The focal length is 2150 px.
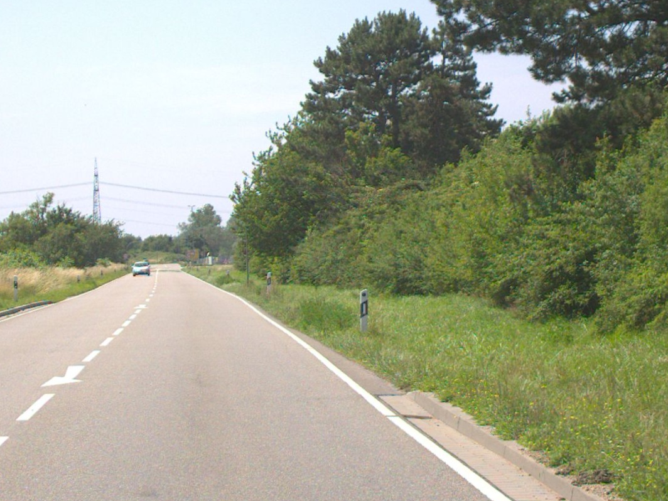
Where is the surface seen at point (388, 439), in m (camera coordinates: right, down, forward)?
(0.46, 1.61, 18.43)

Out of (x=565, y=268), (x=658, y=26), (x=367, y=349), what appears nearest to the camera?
(x=367, y=349)

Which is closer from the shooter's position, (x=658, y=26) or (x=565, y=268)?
(x=565, y=268)

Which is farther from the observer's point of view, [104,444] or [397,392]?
[397,392]

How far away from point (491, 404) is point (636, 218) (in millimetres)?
17179

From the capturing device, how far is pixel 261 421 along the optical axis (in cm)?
2064

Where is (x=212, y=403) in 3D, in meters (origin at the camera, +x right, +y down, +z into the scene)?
(-1.31, 1.64, 23.15)

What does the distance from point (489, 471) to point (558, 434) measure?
105 cm

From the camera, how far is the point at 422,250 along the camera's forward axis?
216ft

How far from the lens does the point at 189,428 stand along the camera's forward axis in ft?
64.7

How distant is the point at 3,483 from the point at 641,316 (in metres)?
20.1

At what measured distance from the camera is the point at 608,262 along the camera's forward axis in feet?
128

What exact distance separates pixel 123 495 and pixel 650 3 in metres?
29.1

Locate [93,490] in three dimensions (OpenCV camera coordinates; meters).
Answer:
(-1.62, 1.61, 14.49)

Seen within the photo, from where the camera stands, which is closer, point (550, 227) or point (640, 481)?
point (640, 481)

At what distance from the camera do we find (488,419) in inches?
755

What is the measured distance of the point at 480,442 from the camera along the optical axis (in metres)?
18.2

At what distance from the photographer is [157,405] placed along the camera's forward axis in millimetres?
22475

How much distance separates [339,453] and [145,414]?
4.87 metres

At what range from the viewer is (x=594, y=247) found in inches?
1527

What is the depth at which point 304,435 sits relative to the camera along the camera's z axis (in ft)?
62.4

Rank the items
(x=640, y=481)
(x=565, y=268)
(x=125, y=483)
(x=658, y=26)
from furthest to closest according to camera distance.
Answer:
(x=658, y=26)
(x=565, y=268)
(x=125, y=483)
(x=640, y=481)

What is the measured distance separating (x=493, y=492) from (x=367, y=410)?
7817mm
